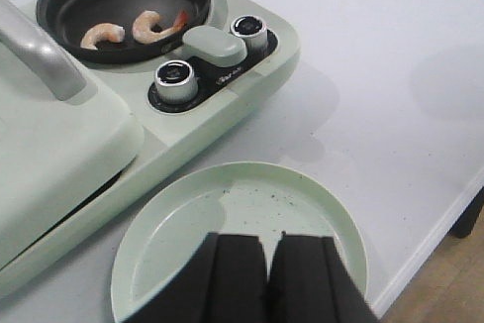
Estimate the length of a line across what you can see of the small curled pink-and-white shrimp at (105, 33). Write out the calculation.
Actual size ≈ 4.1 cm
Edge pixels: (81, 41), (123, 29)
Size in the image = √((123 - 81)² + (41 - 29)²) = 44 px
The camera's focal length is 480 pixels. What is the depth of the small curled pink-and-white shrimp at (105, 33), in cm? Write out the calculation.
Distance = focal length × actual size / size in the image = 480 × 4.1 / 44 = 44.7 cm
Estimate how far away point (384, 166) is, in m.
0.429
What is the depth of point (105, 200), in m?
0.348
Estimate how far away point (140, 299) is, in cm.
35.3
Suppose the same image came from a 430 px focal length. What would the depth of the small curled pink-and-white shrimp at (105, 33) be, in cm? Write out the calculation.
Distance = focal length × actual size / size in the image = 430 × 4.1 / 44 = 40.1 cm
